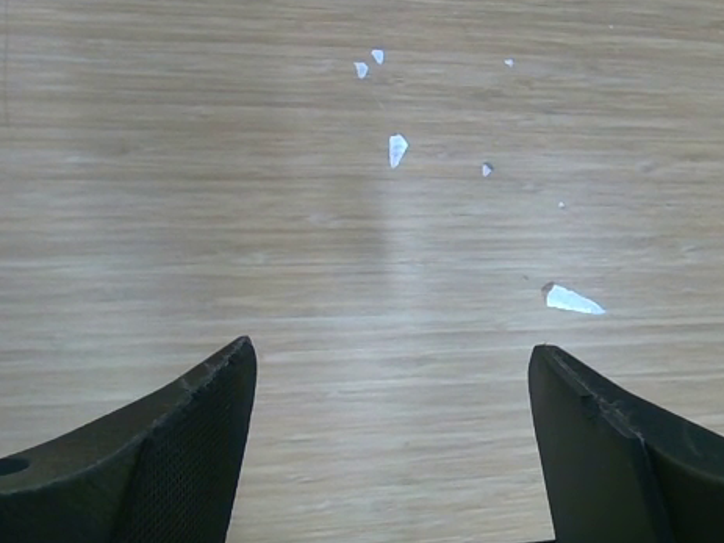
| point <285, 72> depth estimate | 12 inches |
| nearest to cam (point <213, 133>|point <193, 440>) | point <193, 440> |
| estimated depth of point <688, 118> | 12 inches |
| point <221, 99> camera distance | 12 inches |
